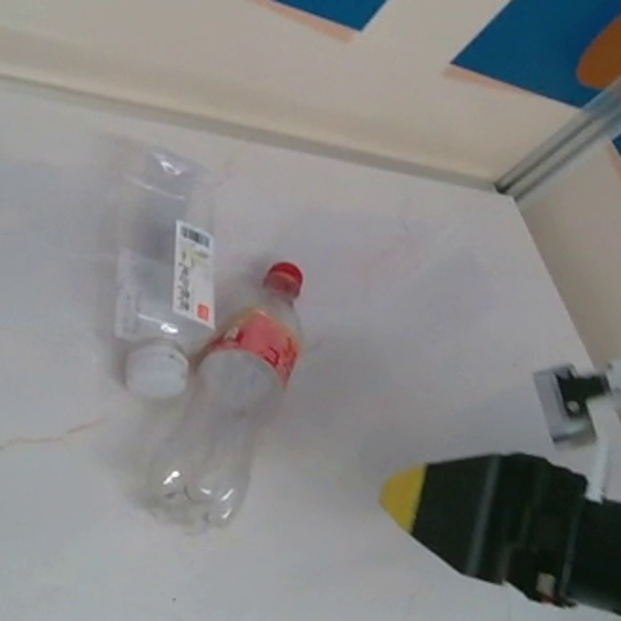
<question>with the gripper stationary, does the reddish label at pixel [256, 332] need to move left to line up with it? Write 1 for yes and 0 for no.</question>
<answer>0</answer>
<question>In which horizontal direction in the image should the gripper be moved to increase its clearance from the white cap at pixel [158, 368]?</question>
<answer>right</answer>
